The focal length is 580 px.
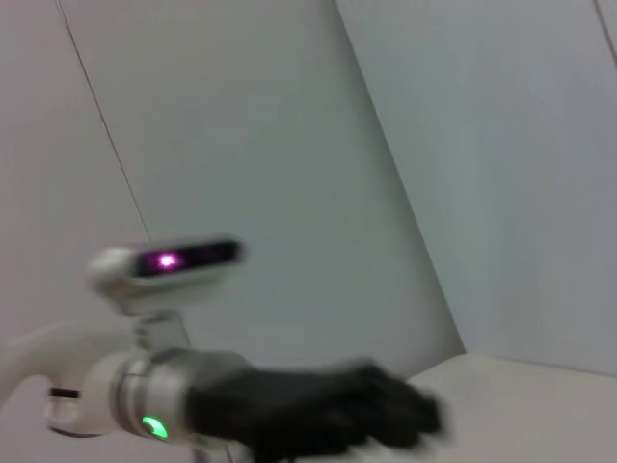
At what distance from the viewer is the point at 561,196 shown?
2.012 ft

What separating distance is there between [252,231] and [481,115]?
311 mm

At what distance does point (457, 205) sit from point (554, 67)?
0.214 meters

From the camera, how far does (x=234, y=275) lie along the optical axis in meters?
0.737

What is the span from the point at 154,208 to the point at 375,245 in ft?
0.962

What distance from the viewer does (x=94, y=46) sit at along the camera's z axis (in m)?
0.732

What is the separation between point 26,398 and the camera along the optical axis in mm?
665

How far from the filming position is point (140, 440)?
693mm

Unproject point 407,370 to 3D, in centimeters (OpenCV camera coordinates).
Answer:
(12.5, 18.6, 79.1)

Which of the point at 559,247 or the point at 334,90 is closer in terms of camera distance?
the point at 559,247

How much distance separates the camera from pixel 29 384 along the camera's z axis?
0.666 metres

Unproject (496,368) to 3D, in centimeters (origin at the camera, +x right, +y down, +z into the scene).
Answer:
(22.6, 16.9, 72.8)

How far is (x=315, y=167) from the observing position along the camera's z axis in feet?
2.566

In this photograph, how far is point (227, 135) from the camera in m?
0.757

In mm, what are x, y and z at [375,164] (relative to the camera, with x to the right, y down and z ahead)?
(84, -95, 806)

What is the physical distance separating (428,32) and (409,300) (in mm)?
346

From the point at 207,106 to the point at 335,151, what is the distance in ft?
0.587

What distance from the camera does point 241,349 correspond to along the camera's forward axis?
0.732 metres

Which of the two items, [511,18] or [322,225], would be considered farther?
[322,225]

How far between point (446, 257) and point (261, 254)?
0.247m

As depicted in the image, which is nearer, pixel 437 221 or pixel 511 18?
pixel 511 18
